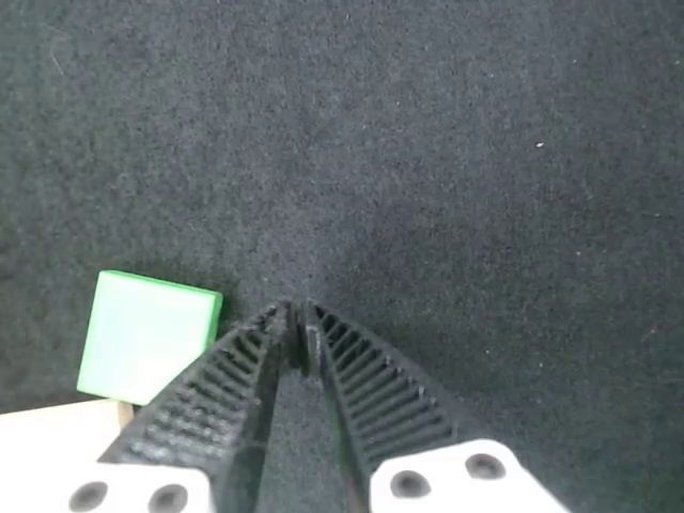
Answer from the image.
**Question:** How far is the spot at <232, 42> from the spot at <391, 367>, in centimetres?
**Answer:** 10.6 centimetres

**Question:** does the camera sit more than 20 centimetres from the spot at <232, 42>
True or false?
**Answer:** false

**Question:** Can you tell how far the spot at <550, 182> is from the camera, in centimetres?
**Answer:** 13.6 centimetres

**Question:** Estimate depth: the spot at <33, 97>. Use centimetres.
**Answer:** 15.2 centimetres

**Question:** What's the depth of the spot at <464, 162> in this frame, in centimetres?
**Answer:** 13.9 centimetres

